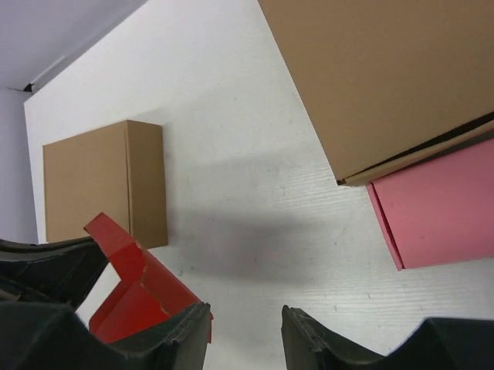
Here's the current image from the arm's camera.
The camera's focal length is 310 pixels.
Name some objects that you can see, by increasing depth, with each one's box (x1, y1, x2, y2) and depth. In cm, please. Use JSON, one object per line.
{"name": "brown cardboard box", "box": [259, 0, 494, 184], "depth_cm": 22.1}
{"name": "pink box", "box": [367, 139, 494, 270], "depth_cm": 23.3}
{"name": "brown cardboard box", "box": [43, 120, 167, 248], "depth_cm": 41.7}

